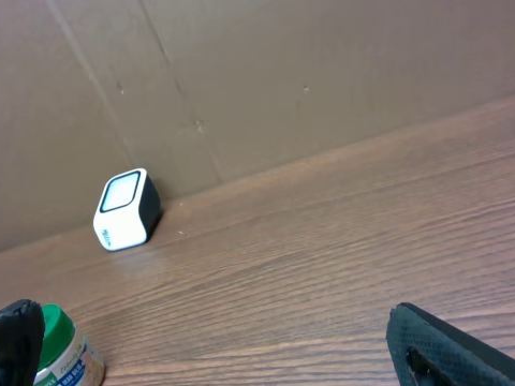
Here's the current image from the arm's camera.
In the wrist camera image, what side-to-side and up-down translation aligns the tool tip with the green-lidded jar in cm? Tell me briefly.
Needs 13.7 cm left and 20.1 cm down to point at the green-lidded jar.

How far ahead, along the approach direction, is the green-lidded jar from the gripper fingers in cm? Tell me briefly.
Roughly 14.5 cm ahead of the tips.

